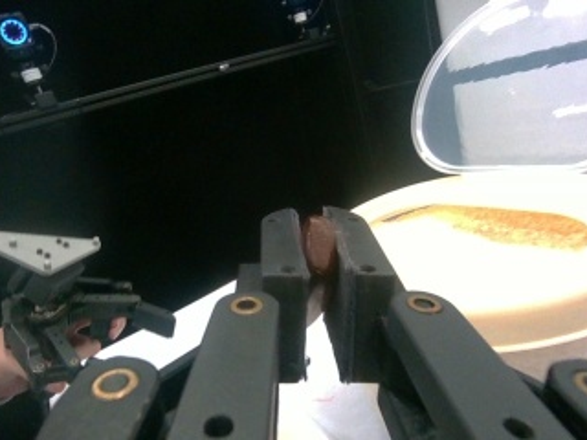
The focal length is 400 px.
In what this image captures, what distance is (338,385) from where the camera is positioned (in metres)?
0.368

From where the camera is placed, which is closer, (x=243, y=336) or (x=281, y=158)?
(x=243, y=336)

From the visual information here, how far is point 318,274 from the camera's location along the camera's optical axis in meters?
0.094

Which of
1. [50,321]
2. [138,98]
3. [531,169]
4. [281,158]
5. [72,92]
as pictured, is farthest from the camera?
[281,158]

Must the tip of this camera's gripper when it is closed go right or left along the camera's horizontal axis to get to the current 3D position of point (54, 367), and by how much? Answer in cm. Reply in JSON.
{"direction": "left", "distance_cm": 18.2}

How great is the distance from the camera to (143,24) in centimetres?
110.2

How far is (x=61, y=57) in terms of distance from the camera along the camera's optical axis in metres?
0.998

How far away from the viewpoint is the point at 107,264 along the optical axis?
1.146 m

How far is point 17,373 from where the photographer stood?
321mm

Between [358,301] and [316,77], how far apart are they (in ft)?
4.941

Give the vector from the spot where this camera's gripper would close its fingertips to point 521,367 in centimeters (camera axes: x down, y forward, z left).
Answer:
(6.4, 8.1, -10.5)

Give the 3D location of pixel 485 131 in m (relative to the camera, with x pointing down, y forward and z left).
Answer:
(-0.068, 0.312, -0.146)

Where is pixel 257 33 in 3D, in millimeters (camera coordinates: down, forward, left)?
(-624, 1327, 122)

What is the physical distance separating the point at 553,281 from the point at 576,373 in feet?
0.480

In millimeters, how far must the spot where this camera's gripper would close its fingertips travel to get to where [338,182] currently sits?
1521

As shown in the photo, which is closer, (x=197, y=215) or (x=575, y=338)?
(x=575, y=338)

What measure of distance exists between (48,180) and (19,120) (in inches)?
6.42

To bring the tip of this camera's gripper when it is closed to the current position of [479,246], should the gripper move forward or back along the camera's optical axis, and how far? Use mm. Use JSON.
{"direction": "forward", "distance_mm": 178}

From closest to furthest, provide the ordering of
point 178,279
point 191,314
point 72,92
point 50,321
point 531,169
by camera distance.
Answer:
1. point 531,169
2. point 50,321
3. point 191,314
4. point 72,92
5. point 178,279

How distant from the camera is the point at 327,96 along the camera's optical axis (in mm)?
1525

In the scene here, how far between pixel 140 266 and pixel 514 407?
1.260 metres

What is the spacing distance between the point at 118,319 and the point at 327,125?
4.249 feet

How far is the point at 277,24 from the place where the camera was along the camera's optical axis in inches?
54.03

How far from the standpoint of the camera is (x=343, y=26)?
1.449 meters

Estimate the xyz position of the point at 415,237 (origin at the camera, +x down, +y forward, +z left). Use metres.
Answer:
(0.013, 0.302, -0.090)

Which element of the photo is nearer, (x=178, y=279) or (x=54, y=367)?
(x=54, y=367)

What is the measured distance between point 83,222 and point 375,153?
1080 mm
